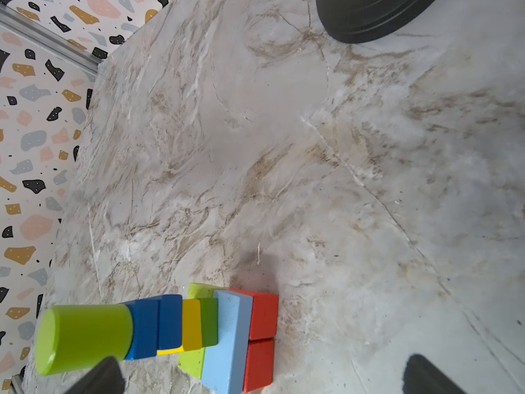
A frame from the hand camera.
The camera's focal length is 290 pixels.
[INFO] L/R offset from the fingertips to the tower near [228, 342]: 2.2 cm to the left
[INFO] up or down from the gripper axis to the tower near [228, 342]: down
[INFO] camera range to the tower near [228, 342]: 19.5 cm
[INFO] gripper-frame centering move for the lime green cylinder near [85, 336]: 8.7 cm to the left, 3.2 cm down
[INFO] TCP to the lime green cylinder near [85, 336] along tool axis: 4.1 cm
